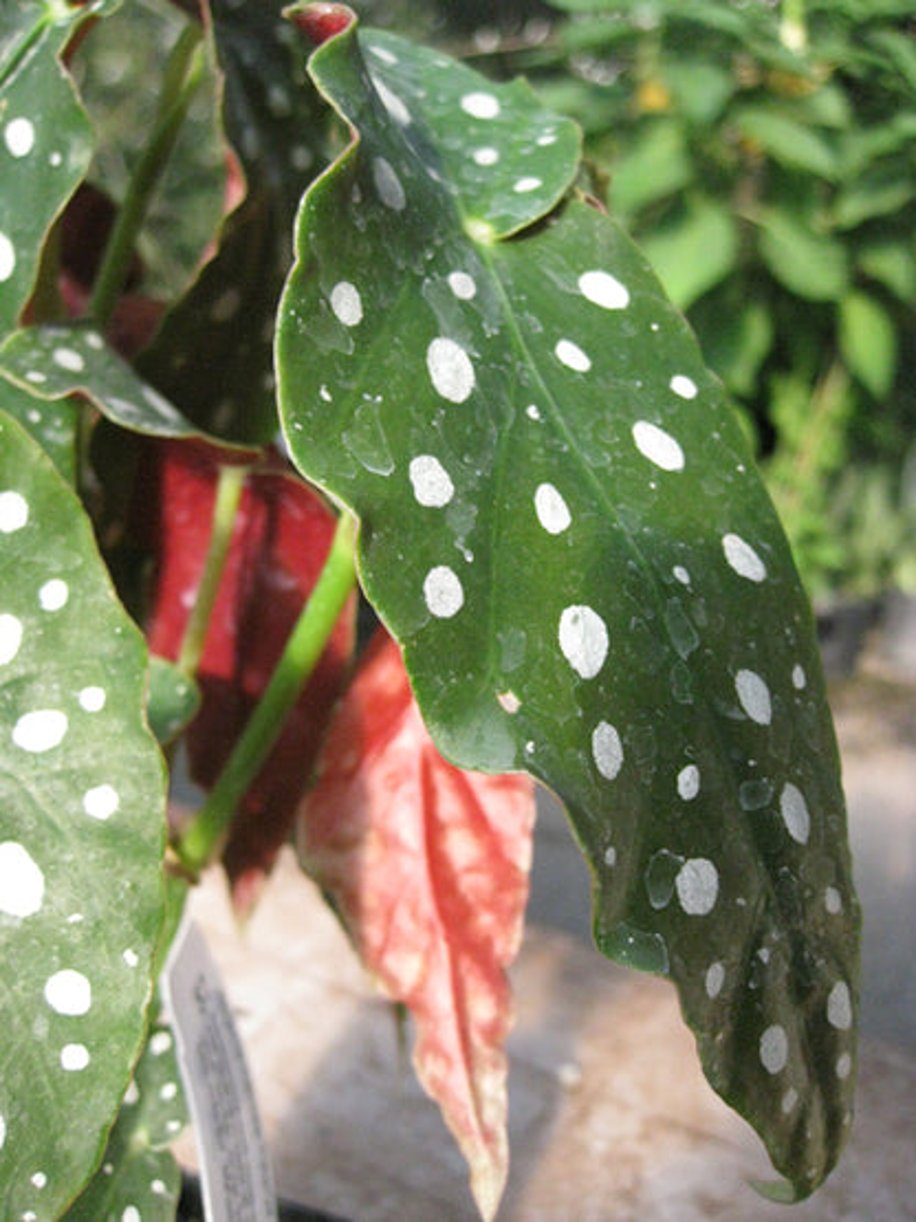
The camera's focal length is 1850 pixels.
Operator: Is the red-pink leaf at pixel [245, 630] less than 60cm away from where the picture was taken? Format: JSON
Robot: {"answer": true}
Operator: Estimate the true distance between the plastic plant tag at pixel [216, 1086] and the spot at pixel [514, 817]. Measure in centimetres. Roughly is fine. Format: JSON
Robot: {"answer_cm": 6}
Operator: what depth is the plastic plant tag at
Measure in centimetres. Roughly is fine. Format: JSON
Robot: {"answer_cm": 27}
Operator: Which one is closer up, the large spotted green leaf at pixel [578, 555] or the plant stem at pixel [274, 703]? Format: JSON
Robot: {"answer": "large spotted green leaf"}
Operator: Nearer to camera: the spot at pixel [793, 793], or the spot at pixel [514, 817]? Format: JSON
Robot: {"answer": "spot at pixel [793, 793]"}
Operator: Quick check: how far is the plant stem at pixel [274, 703] from the red-pink leaf at pixel [245, 630], in centimetres? Roughly is fine. Format: JSON
Robot: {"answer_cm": 4}
Operator: How far is the spot at pixel [549, 439] to the spot at pixel [633, 714], in centimetres? Roughly is fine. Format: JSON
Robot: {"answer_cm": 4}
Operator: What is the direct line distance between the large spotted green leaf at pixel [578, 555] and the spot at pixel [793, 793], in centimetres? Roughly is fine. Format: JSON
Robot: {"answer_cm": 4}
